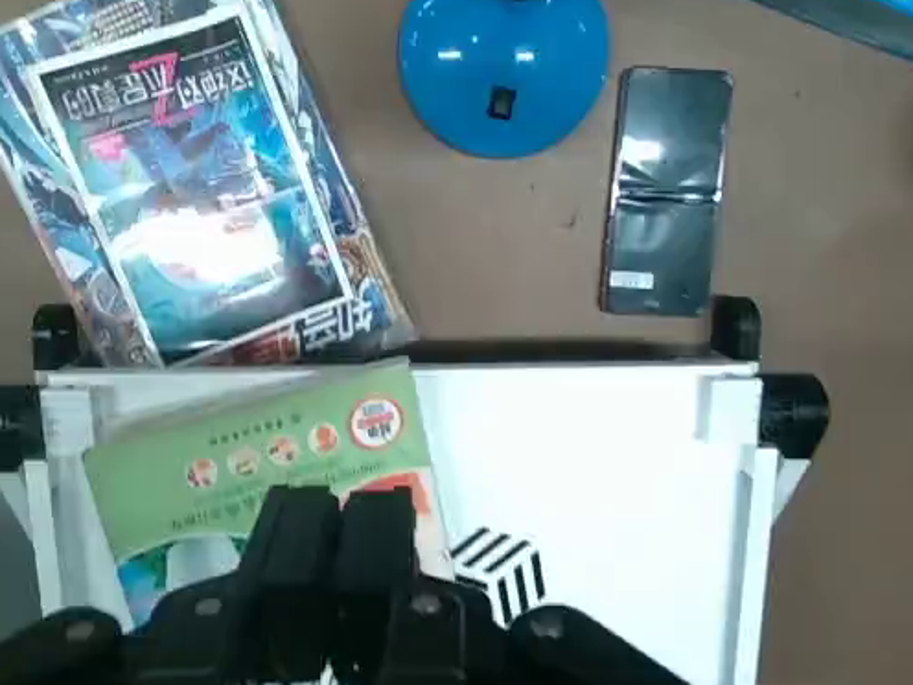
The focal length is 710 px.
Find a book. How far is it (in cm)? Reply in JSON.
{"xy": [164, 120], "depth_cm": 45.6}
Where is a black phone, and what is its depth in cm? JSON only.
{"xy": [670, 111], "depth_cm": 48.2}
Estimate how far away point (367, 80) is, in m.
0.481
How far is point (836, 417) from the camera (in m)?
0.522
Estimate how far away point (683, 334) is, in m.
0.511
